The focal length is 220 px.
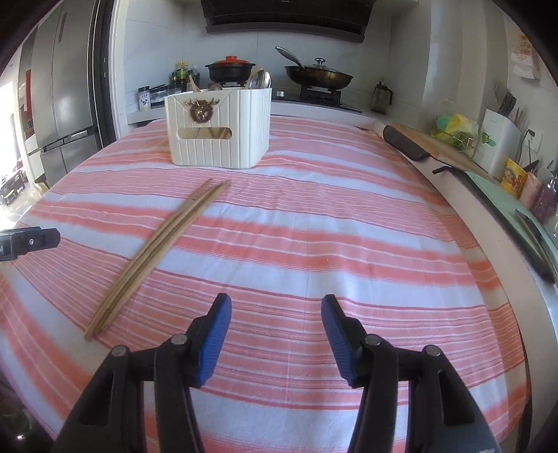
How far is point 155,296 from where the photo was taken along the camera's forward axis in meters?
0.146

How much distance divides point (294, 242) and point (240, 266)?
0.189 feet

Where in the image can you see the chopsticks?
(157, 253)

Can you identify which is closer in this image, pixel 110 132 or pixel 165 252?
pixel 165 252

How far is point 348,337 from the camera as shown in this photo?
76mm

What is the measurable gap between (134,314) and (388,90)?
4.338 feet

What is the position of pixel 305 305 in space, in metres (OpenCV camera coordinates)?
(0.022, 0.048, 0.153)

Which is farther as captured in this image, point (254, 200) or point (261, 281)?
point (254, 200)

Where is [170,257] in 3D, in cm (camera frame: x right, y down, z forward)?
(-9.5, 1.5, 17.7)

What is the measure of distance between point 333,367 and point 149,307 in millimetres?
138

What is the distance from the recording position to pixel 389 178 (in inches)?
13.28

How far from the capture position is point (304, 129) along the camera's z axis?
0.540 metres

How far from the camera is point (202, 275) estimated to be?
0.545 ft

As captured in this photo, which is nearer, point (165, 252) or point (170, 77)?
point (165, 252)

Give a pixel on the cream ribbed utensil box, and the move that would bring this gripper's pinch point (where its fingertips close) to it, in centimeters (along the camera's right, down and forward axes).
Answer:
(218, 129), offset (-8.5, -20.0, 14.7)

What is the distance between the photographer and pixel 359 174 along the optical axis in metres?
0.330

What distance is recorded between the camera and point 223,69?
0.722 metres

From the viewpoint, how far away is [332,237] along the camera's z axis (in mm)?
210

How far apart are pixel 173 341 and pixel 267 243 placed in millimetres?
139

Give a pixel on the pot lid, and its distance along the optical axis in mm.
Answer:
(230,59), 723 mm
